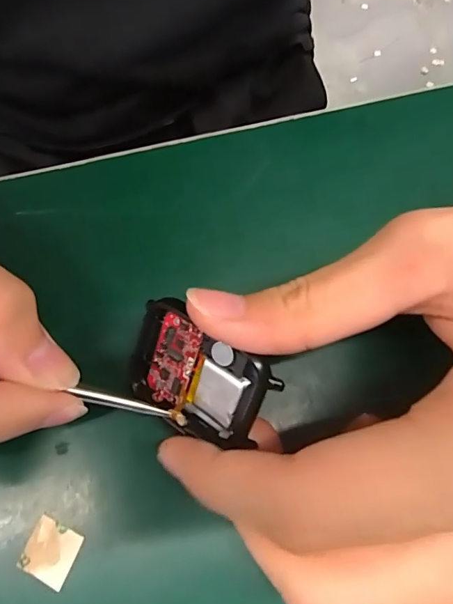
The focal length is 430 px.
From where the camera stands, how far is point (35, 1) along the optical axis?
0.846 feet

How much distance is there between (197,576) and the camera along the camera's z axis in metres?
0.245

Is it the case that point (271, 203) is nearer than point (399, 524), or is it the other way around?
point (399, 524)

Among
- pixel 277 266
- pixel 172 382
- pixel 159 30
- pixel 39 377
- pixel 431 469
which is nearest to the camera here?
pixel 431 469

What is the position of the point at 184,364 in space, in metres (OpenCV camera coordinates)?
(-0.013, 0.019, 0.134)

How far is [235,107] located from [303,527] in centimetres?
33.2

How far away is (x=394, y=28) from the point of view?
1.170m

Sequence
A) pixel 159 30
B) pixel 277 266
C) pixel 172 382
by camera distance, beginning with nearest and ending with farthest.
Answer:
pixel 172 382 < pixel 277 266 < pixel 159 30

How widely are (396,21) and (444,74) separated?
200 mm

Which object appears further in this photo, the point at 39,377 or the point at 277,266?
the point at 277,266

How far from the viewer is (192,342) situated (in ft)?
0.429

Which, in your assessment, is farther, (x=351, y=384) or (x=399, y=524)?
(x=351, y=384)

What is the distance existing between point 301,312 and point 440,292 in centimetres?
3.3

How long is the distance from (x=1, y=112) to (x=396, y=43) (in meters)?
1.176

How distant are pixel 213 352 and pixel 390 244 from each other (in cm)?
5.5

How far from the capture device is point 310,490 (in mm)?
93

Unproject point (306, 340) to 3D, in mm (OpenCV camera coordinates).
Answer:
(20, 10, 114)

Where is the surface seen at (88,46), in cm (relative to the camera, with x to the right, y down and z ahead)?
(-9.7, -18.0, 28.4)

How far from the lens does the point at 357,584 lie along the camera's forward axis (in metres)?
0.093

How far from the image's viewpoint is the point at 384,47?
115.2 cm

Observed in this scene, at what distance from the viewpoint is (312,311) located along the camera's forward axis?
11.3 cm

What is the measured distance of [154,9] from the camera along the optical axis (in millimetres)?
269

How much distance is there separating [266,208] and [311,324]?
2.85 inches
